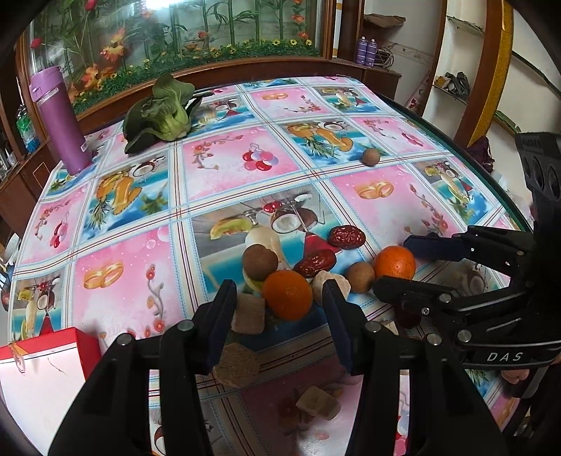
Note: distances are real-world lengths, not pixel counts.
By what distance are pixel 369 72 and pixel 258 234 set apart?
1.469m

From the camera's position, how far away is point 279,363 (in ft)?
0.389

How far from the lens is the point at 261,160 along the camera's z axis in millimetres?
242

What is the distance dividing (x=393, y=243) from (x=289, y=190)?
0.368 feet

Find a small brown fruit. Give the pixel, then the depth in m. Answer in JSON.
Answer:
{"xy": [360, 276], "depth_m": 0.136}

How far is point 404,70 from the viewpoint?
42.91 inches

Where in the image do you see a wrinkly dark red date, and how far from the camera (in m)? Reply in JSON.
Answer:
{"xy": [315, 263], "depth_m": 0.148}

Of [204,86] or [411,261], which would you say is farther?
[204,86]

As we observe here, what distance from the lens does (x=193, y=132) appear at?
11.72 inches

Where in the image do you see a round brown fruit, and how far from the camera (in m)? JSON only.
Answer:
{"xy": [259, 262], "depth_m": 0.143}

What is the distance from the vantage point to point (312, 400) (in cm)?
9.2

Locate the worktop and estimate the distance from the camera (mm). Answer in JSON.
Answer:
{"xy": [224, 168], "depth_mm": 235}

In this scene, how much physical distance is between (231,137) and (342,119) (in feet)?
0.651

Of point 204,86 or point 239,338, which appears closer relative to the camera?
point 239,338

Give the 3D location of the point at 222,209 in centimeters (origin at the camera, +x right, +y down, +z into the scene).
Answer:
(-5.1, -2.0, 19.4)

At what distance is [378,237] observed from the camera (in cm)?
18.0

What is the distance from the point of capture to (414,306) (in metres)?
0.097

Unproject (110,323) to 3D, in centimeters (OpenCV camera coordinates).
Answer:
(-13.5, 7.4, 12.3)

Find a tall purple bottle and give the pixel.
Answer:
[60,120]

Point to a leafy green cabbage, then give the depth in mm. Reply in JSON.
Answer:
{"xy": [165, 112], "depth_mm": 232}

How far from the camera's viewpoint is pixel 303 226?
185 mm

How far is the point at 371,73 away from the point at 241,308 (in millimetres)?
1556

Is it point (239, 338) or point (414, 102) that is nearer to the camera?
point (239, 338)
